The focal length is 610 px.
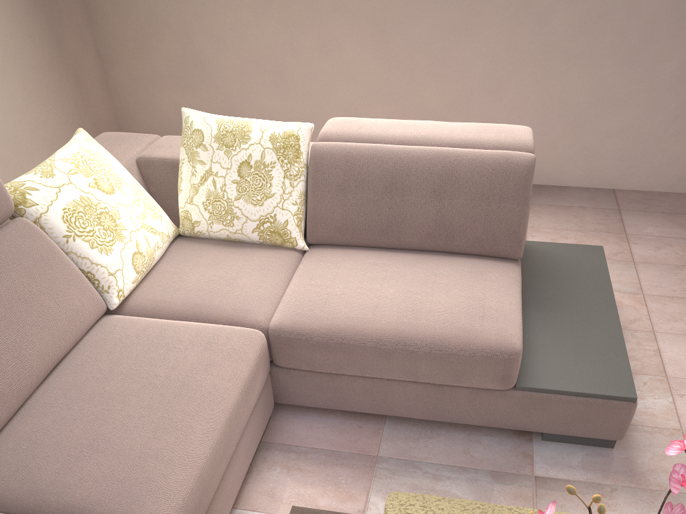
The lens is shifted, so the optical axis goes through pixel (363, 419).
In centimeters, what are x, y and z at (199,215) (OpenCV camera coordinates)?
(-60, -74, 221)

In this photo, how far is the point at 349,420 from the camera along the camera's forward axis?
6.94 feet

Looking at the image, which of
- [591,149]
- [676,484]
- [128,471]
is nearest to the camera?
[676,484]

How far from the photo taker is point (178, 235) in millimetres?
2303

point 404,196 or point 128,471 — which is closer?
point 128,471

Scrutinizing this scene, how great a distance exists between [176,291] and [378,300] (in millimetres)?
667

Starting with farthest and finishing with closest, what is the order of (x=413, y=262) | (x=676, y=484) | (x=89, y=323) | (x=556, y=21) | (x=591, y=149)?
(x=591, y=149)
(x=556, y=21)
(x=413, y=262)
(x=89, y=323)
(x=676, y=484)

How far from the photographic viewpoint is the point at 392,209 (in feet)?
6.99

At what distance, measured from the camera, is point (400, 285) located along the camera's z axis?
201cm

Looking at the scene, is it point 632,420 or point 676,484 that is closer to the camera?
point 676,484

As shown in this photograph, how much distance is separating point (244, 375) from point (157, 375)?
0.24 m

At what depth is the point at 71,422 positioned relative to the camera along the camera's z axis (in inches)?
60.7

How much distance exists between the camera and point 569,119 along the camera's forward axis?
10.8 ft

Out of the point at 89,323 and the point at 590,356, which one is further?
the point at 590,356

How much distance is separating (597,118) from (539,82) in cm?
37

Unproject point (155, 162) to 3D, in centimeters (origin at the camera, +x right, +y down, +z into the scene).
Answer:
(-81, -99, 235)

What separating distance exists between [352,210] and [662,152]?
2.18m

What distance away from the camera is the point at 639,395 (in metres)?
2.19

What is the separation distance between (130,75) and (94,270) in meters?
2.36

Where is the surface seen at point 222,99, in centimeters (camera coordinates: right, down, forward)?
(-83, -188, 356)

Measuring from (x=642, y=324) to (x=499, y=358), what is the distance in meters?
1.06

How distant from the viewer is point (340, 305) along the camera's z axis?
6.34 feet

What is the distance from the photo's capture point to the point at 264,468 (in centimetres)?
196
